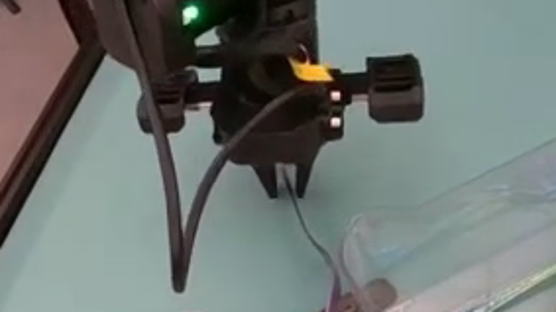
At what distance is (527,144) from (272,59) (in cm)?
22.3

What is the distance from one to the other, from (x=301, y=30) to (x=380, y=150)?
0.159 metres

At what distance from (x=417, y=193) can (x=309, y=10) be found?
0.537 feet

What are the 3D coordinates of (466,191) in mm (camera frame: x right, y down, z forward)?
(129, 26, 459)

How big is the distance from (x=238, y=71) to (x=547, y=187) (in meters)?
0.235

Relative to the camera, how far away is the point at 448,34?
22.08 inches

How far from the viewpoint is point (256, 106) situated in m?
0.356

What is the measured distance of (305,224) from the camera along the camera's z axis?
0.456m

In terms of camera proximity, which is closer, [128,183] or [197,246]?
[197,246]

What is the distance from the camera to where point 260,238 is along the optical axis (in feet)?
1.487

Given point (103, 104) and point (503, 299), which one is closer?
point (503, 299)

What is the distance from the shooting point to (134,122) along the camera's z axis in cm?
54.3

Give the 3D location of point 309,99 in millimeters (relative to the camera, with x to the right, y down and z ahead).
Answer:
(15, -30, 351)

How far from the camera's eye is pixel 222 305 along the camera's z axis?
16.63 inches

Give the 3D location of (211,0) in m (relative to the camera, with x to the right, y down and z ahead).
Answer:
(-0.034, -0.076, 0.322)

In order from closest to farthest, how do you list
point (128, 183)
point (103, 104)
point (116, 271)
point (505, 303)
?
1. point (505, 303)
2. point (116, 271)
3. point (128, 183)
4. point (103, 104)

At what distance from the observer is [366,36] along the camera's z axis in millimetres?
572

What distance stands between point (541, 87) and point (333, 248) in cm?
20.8

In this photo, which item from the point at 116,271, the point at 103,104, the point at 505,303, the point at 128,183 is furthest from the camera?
the point at 103,104

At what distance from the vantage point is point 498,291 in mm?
406

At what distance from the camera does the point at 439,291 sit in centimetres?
41.1

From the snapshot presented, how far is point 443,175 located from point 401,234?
0.058 metres
